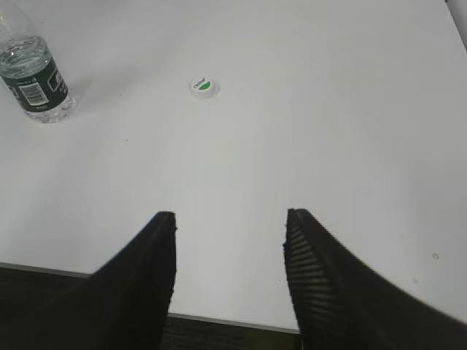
Question: I'm curious how wide the white cap is. Report lengths in cm. Tell me briefly.
Answer: 3.5 centimetres or so.

Question: Looking at this photo, what's the depth of the white cap in cm? Tell me briefly.
Answer: Roughly 48.5 centimetres from the viewpoint.

